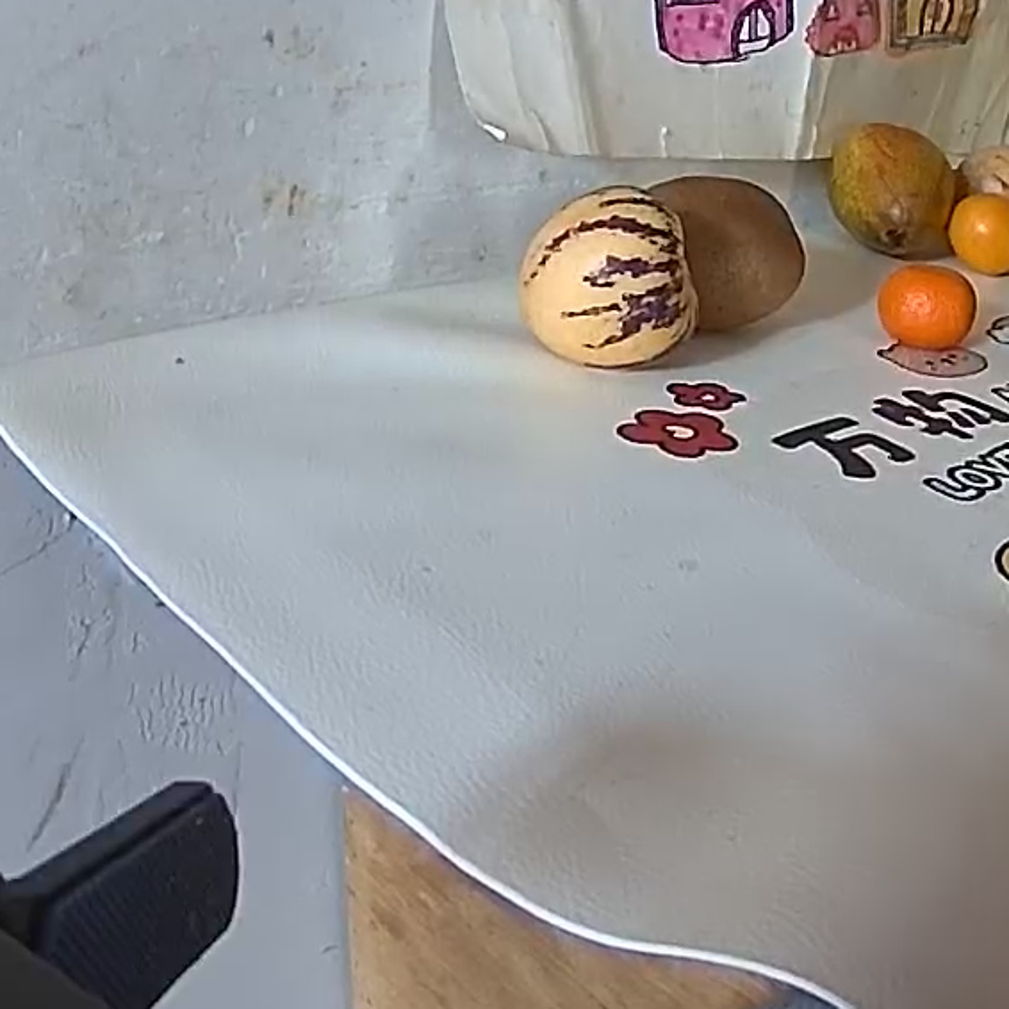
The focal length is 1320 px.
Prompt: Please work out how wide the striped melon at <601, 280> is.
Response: ~1.9 in

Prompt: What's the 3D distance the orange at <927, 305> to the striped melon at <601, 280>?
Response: ~5.0 in

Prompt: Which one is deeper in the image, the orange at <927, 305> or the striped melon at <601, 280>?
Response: the orange

